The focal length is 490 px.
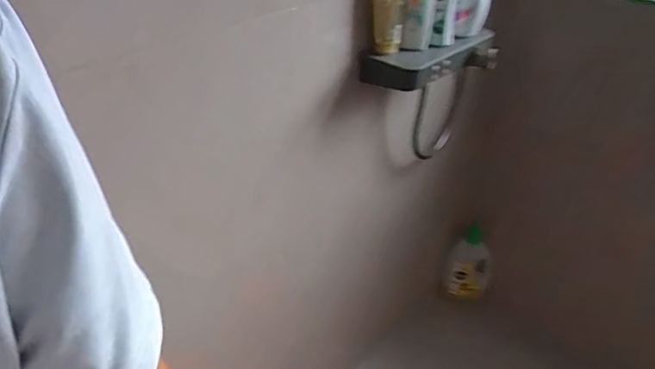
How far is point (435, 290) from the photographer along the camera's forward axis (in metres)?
1.76

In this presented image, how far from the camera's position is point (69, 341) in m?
0.24

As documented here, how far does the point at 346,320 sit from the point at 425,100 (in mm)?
723

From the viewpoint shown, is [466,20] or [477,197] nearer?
[466,20]

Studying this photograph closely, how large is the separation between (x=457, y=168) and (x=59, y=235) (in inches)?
54.57

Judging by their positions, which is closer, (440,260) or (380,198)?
(380,198)

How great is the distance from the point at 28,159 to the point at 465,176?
1.46 metres

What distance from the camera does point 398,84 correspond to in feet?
3.16

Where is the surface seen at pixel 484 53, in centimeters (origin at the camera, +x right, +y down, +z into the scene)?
(33.5, -27.8, 103.3)

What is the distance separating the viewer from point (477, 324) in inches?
67.26

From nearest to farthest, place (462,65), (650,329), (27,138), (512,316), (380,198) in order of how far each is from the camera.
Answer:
(27,138), (462,65), (380,198), (650,329), (512,316)

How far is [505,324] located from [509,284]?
0.15 metres

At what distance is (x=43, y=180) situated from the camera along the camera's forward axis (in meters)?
0.21

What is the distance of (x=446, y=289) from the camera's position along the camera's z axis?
69.82 inches

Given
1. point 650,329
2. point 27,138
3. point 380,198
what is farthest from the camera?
point 650,329

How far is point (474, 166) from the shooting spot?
153.3 centimetres

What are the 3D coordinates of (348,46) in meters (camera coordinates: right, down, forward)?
(0.042, -0.273, 0.960)

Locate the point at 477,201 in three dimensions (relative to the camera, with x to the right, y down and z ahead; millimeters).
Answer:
(514, 57, 1659)

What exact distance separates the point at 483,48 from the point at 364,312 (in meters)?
0.89

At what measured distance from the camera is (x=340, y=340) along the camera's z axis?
145.5 cm

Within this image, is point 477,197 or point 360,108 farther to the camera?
point 477,197

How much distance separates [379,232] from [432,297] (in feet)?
1.67

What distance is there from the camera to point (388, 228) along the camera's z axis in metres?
1.41
